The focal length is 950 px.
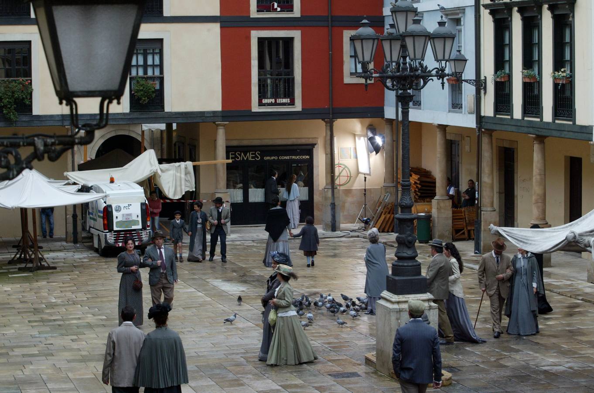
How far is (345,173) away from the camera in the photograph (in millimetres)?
33281

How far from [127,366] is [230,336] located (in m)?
6.11

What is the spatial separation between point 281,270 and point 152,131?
90.7 feet

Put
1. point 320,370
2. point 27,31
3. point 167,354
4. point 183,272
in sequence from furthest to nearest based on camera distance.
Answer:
point 27,31 → point 183,272 → point 320,370 → point 167,354

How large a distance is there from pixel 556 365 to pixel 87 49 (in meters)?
11.7

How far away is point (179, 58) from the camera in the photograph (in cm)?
3016

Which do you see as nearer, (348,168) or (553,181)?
(553,181)

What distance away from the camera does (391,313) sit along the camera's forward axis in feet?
42.8

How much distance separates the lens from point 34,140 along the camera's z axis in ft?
12.9

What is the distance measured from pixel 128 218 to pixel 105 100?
22.1m

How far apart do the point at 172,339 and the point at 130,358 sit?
603mm

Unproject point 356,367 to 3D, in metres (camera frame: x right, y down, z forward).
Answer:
(0.89, 2.53, 14.14)

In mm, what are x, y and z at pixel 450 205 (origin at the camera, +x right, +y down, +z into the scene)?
(4601, 255, 28609)

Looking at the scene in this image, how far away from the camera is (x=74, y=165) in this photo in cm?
2989

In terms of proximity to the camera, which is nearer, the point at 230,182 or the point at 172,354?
the point at 172,354

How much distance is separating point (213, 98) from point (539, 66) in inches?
450

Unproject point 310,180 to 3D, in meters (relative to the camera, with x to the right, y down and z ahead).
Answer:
(0.46, -0.55, 33.22)

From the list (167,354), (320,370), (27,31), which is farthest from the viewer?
(27,31)

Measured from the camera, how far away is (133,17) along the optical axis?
4.14m

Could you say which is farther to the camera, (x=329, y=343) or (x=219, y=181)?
(x=219, y=181)

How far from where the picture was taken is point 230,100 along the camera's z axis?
30.8m

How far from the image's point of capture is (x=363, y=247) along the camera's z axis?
28438 mm

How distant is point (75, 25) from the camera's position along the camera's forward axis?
13.2 ft
